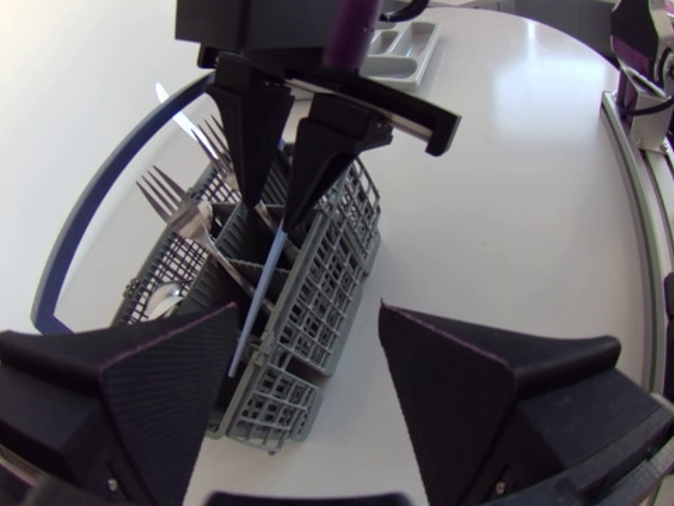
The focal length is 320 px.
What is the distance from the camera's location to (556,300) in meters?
0.224

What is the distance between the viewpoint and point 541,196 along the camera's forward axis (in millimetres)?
279

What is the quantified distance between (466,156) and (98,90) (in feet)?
2.405

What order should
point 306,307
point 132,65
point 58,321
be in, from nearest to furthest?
point 58,321
point 306,307
point 132,65

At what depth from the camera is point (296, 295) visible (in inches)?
7.03

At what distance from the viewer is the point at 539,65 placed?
15.43 inches

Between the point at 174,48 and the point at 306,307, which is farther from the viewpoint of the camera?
the point at 174,48

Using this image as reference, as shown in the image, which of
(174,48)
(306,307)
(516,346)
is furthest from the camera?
(174,48)

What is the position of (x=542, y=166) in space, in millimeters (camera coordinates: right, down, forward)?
(235, -91, 296)

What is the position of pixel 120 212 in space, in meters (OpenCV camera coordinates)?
(-0.464, -0.079, 0.566)

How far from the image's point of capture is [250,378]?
0.505ft

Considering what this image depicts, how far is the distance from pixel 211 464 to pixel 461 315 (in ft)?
0.865

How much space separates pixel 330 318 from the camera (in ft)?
0.751

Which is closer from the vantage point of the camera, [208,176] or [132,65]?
[208,176]

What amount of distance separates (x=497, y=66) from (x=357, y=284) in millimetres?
453

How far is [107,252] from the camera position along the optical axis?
0.499m

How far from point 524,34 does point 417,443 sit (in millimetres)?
730

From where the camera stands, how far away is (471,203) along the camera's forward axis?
1.005ft

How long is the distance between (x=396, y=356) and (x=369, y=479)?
0.578 feet

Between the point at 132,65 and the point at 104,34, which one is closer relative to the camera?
the point at 104,34

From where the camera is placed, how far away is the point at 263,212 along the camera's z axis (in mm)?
232

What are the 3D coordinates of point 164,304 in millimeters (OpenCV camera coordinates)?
(-123, 39, 204)

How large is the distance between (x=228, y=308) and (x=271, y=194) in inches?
6.38
